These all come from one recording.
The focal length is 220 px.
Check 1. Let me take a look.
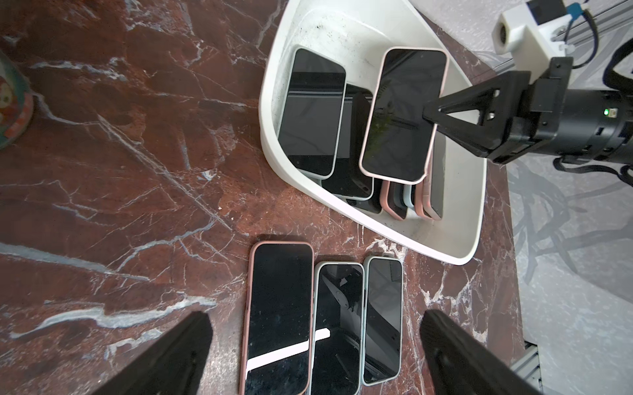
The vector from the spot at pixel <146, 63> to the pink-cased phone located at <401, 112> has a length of 26 cm.
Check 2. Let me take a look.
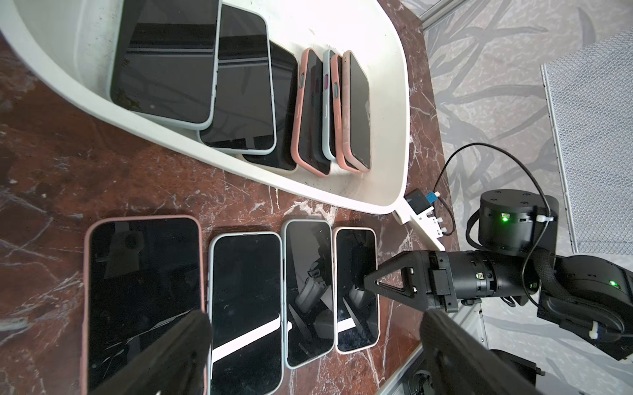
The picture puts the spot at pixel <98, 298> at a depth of 15 cm.
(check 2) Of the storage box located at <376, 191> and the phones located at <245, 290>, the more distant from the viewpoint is the storage box.
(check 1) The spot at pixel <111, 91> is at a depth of 19 cm.
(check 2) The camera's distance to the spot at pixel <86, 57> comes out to 16 cm.
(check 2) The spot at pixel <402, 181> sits 29 cm from the camera.
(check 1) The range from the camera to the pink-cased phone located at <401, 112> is 25 cm.
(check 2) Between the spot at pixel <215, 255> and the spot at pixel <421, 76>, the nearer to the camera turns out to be the spot at pixel <215, 255>.
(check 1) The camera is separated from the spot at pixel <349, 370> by 27 cm.
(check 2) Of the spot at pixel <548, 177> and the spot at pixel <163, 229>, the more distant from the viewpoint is the spot at pixel <548, 177>.
